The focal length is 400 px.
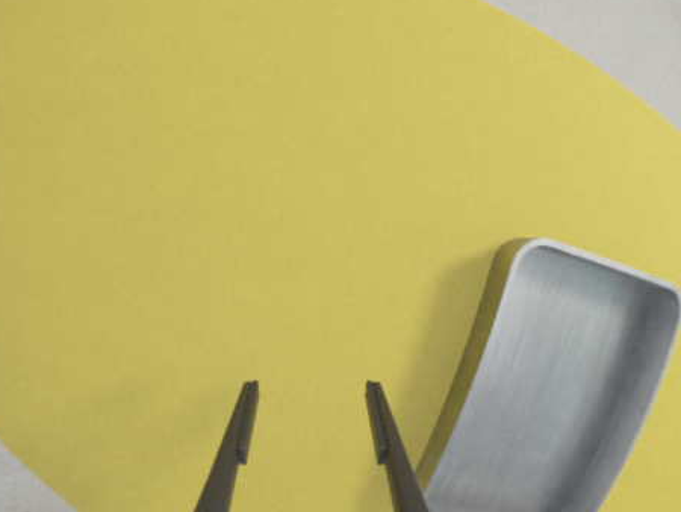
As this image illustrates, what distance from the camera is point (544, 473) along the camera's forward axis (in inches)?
8.77

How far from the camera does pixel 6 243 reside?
0.24 meters

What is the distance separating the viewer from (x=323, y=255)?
22.8 cm

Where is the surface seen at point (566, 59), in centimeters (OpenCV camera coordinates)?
(14.9, -12.4, 21.1)

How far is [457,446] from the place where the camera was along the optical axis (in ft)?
0.74

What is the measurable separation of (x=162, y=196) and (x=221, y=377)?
0.395 ft

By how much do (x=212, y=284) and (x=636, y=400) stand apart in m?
0.28

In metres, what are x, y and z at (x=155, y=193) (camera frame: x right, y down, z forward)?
(-0.117, -0.039, 0.234)

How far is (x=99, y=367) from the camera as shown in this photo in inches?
9.59

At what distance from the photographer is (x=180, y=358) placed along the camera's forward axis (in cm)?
23.8

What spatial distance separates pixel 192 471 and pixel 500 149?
0.29m

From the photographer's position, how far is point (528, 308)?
8.62 inches

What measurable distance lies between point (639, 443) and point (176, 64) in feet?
1.39

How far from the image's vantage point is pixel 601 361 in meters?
0.22

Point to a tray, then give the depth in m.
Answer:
(547, 394), 0.220 m
